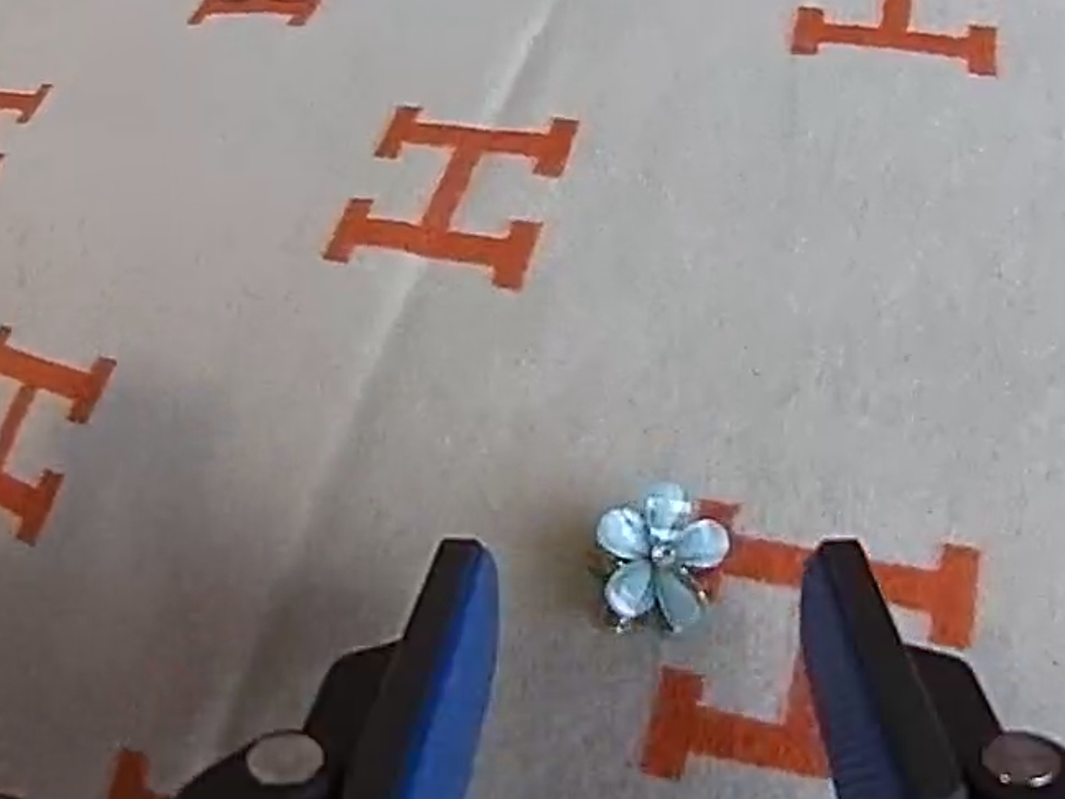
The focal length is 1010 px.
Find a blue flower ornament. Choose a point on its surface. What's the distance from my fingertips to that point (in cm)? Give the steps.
Where the fingertips would meet: pixel (655, 584), depth ≈ 12.9 cm
Blue flower ornament: pixel (657, 541), depth ≈ 14.3 cm
Ahead = object depth − fingertip depth = 14.3 − 12.9 = 1.4 cm
Right of the fingertips ≈ 0.0 cm
Down from the fingertips ≈ -0.3 cm
Distance = √(ahead² + right² + down²) = √(1.4² + 0.0² + (-0.3)²) = 1.4 cm
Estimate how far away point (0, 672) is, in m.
0.157
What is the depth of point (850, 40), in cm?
21.5
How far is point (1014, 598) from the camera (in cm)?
14.2
